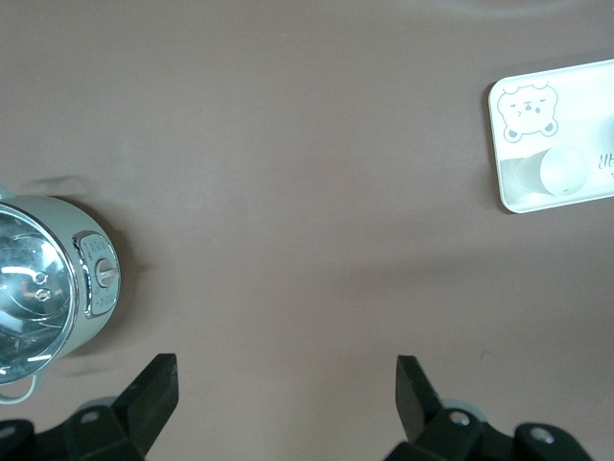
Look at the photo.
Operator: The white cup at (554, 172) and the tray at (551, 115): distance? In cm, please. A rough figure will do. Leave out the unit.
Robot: 13
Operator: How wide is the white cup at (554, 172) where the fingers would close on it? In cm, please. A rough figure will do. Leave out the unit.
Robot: 7
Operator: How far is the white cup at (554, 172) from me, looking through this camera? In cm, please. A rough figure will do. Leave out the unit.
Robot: 54
